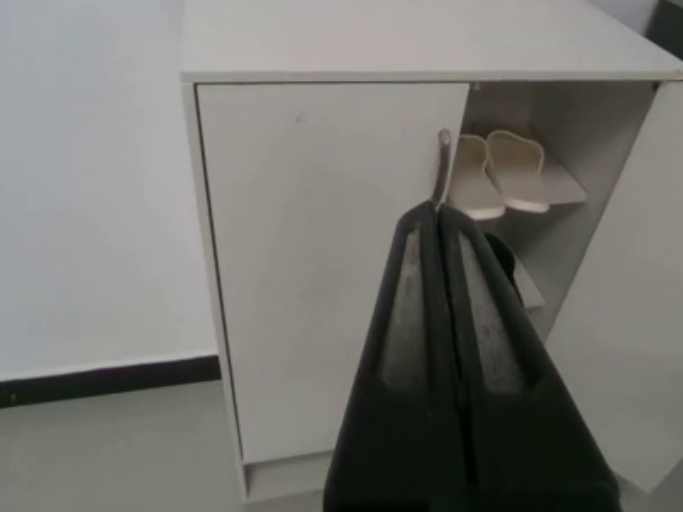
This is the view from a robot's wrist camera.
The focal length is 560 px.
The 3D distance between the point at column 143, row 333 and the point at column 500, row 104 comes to 0.61 metres.
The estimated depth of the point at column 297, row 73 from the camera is 0.38 metres.
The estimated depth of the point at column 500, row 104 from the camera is 0.70 metres.
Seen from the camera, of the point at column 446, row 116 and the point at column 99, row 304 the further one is the point at column 99, row 304.
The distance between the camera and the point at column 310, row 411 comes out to 0.66 metres.
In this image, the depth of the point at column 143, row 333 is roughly 0.85 metres.
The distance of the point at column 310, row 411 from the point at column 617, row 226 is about 0.40 metres.
